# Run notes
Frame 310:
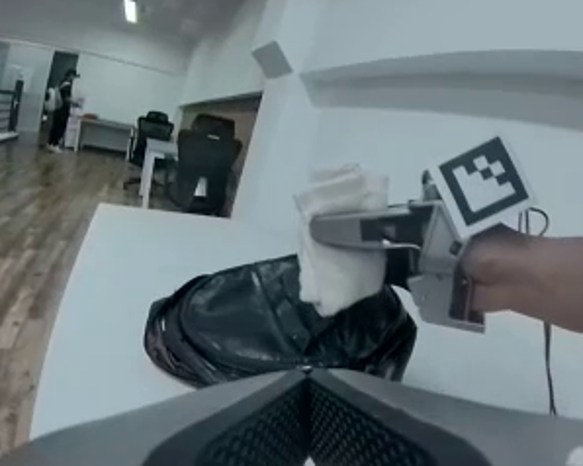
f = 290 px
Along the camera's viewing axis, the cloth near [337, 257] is 0.282 metres out.
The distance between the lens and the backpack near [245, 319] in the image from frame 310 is 0.396 metres.
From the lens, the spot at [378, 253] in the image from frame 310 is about 0.276 metres away.
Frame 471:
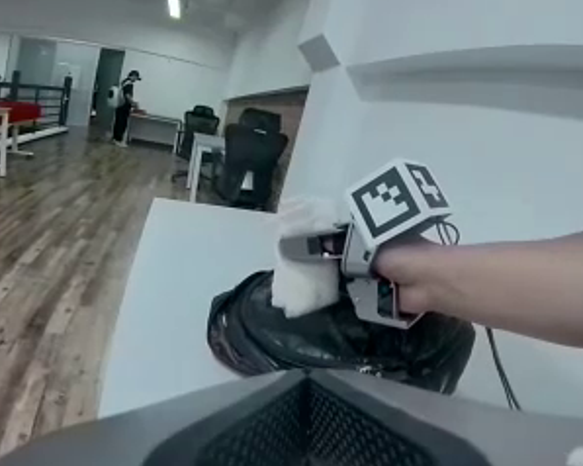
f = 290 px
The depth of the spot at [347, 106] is 1.622 metres.
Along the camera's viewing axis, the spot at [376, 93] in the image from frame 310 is 1.252 metres out.
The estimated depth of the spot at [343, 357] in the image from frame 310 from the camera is 0.341 metres.
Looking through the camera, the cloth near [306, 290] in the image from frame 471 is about 0.360 metres away.
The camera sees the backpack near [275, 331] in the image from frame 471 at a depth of 0.359 metres.
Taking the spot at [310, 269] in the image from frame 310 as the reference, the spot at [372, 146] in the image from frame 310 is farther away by 0.964 metres.
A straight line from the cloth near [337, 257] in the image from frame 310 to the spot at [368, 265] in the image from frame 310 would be 0.032 metres long.
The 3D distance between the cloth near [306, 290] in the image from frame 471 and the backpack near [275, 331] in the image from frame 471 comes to 0.065 metres.
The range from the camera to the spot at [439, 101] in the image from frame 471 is 1.102 metres.
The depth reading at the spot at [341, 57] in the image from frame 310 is 1.251 metres.
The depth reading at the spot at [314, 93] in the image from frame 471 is 1.842 metres.
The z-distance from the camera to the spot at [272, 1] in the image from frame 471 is 3.601 metres.
